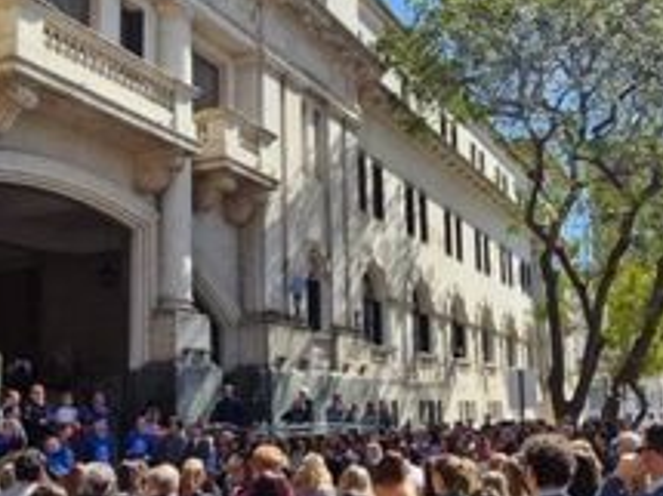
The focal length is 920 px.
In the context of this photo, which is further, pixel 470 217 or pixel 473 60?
pixel 470 217

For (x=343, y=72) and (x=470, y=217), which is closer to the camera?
(x=343, y=72)

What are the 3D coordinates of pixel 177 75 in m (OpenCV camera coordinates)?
(-2.86, -3.30, 18.48)

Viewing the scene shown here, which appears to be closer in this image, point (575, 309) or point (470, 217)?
point (470, 217)

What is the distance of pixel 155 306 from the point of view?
1722 cm

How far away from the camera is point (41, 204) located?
59.3 feet

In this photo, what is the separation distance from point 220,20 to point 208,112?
96.5 inches

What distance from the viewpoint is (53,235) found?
1972cm

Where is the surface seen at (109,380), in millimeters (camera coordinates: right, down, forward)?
(-4021, 2484, 17667)

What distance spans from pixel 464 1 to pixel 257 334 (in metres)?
8.30

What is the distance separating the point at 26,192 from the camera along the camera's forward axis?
17268 millimetres

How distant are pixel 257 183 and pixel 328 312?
4.50 meters

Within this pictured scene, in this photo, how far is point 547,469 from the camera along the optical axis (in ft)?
14.5

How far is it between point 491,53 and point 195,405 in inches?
378

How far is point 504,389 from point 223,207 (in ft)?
64.5

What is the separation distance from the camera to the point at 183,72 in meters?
18.7

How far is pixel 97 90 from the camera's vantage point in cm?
1521

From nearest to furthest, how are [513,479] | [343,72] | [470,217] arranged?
[513,479] → [343,72] → [470,217]

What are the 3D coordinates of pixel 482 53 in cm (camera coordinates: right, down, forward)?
(331, -416, 1980)

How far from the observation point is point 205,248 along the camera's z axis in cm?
1912

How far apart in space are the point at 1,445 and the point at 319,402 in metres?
9.28

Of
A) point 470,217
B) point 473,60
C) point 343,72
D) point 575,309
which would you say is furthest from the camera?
point 575,309

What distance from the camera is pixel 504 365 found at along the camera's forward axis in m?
37.6
